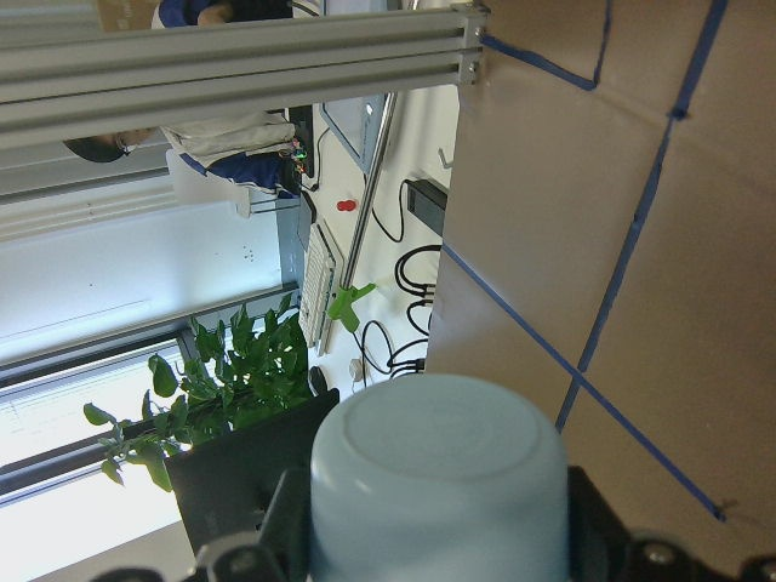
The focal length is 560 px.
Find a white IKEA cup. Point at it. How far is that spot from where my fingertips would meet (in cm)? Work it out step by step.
Where the fingertips would meet: pixel (431, 494), depth ≈ 16.0 cm
White IKEA cup: pixel (438, 484), depth ≈ 10.8 cm
Forward = object depth − fingertip depth = 10.8 − 16.0 = -5.2 cm
Right of the fingertips ≈ -0.3 cm
Down from the fingertips ≈ -2.1 cm
Total distance = √(forward² + right² + down²) = √((-5.2)² + (-0.3)² + (-2.1)²) = 5.6 cm
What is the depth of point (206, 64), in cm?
41.1
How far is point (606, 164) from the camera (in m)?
0.440
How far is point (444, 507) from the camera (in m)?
0.105
